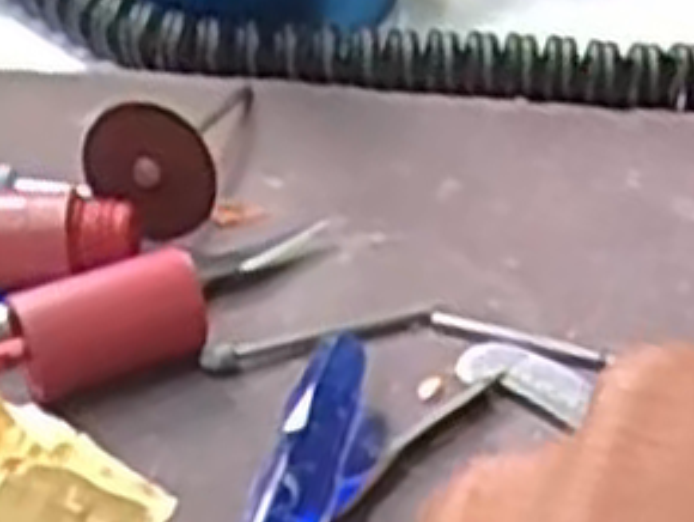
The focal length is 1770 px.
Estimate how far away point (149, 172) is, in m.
0.312
